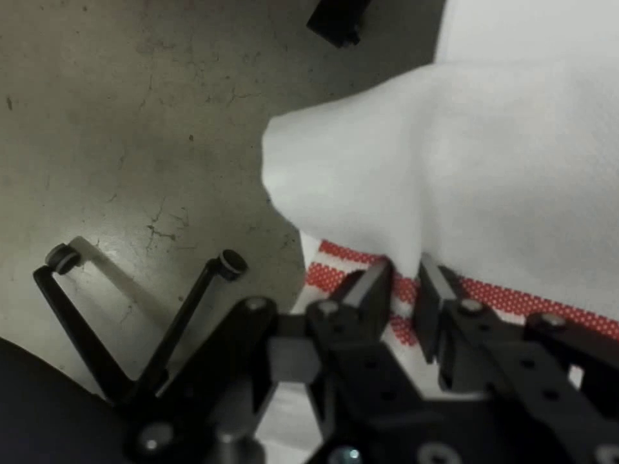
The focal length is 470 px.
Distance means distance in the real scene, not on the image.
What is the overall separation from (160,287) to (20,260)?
0.371 meters

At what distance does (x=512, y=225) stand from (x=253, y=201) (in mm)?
838

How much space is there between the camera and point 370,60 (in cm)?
85.8

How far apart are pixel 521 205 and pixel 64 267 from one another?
1102 millimetres

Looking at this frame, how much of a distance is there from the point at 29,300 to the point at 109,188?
39.1 centimetres

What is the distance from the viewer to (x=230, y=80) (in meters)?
0.920

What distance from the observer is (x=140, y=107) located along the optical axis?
0.973m

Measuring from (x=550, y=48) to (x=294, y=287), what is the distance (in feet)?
2.860

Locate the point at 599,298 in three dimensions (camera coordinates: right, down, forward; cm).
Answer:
(9.4, 2.1, 15.3)

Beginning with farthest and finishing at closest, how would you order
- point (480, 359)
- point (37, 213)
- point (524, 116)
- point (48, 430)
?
1. point (37, 213)
2. point (48, 430)
3. point (524, 116)
4. point (480, 359)

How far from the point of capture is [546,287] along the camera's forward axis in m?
0.157

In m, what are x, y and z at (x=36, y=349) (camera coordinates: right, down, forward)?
(-0.695, 0.300, 1.204)

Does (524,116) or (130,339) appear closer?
(524,116)

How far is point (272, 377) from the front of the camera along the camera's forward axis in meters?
0.098

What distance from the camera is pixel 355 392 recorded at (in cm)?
9.1

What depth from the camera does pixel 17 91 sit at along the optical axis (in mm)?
1031

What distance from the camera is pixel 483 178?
0.154 meters

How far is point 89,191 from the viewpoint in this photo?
41.29 inches

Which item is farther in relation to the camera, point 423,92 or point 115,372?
point 115,372

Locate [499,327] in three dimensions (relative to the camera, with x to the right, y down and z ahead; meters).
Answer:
(0.049, 0.025, 0.122)

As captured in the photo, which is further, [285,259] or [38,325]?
[38,325]

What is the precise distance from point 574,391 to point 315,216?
0.305ft

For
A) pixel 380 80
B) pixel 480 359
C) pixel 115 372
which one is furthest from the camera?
pixel 115 372
